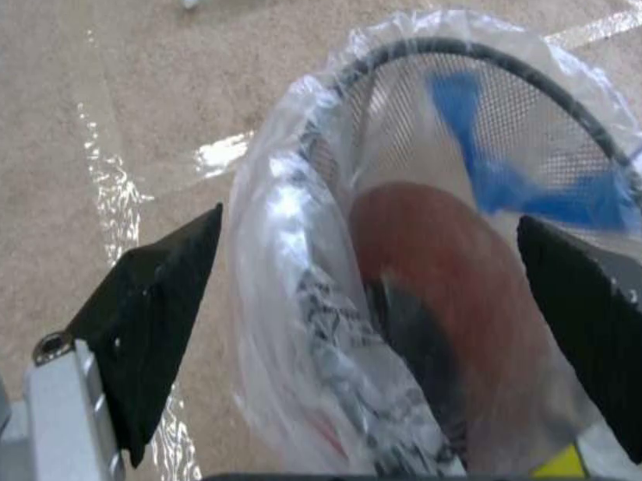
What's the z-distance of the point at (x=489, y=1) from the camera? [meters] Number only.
0.740

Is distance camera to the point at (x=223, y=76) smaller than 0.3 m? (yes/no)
No.

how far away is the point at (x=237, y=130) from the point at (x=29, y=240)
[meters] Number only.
0.256

